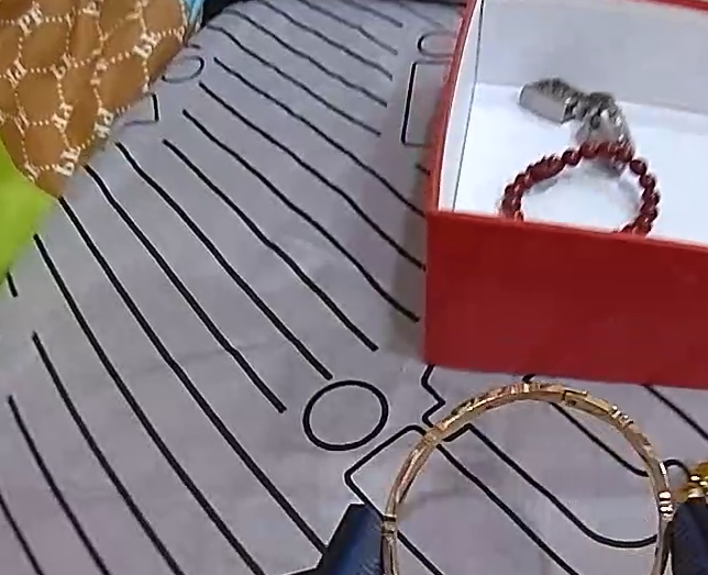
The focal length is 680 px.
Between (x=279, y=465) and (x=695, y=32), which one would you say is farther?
(x=695, y=32)

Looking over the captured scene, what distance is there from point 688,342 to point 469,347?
2.66 inches

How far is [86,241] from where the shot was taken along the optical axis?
26.6 centimetres

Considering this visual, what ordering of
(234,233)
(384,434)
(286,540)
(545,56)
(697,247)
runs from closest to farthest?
1. (697,247)
2. (286,540)
3. (384,434)
4. (234,233)
5. (545,56)

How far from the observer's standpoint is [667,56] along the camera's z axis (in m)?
0.293

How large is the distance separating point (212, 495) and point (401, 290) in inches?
3.81

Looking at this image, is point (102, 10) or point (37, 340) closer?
point (37, 340)

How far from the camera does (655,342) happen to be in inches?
7.37

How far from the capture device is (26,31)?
1.130 feet

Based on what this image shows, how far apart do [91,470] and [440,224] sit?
131 mm

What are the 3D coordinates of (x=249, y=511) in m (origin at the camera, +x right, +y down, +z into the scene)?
(-0.032, 0.063, 0.188)

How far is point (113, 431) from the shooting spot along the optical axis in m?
0.207

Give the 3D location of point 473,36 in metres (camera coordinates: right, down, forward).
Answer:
(0.046, -0.107, 0.270)

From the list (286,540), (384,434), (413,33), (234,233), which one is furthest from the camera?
(413,33)

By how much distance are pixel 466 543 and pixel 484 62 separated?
0.236 metres

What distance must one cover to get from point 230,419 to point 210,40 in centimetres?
25.4

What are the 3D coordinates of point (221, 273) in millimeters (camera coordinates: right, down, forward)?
(-49, -6, 249)

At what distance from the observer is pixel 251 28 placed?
0.381 m

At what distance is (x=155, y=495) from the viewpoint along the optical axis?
0.193 metres

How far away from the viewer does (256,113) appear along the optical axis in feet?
1.044

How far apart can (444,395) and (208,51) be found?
25.7 cm

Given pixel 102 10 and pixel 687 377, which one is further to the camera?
pixel 102 10

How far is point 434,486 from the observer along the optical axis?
0.621 ft
